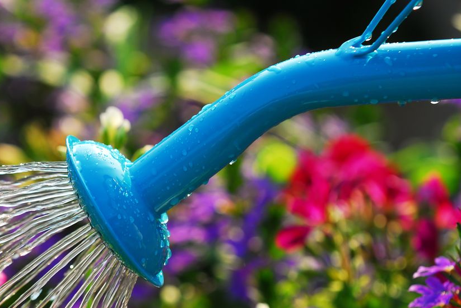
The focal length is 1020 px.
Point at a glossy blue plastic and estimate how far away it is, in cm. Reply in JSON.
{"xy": [119, 207], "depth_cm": 53.0}
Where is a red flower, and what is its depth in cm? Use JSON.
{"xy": [347, 183], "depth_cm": 78.0}
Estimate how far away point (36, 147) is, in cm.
89.5
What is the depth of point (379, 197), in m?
0.792
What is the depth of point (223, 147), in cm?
53.7
